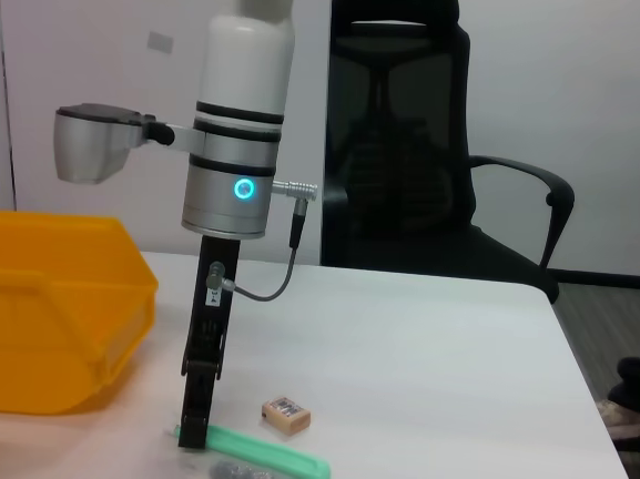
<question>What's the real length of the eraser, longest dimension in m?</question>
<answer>0.035 m</answer>
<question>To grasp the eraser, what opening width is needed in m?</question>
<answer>0.022 m</answer>
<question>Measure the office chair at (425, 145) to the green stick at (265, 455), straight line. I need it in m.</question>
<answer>1.494 m</answer>
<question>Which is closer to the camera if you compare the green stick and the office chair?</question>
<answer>the green stick</answer>
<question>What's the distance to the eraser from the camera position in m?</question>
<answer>0.497 m</answer>
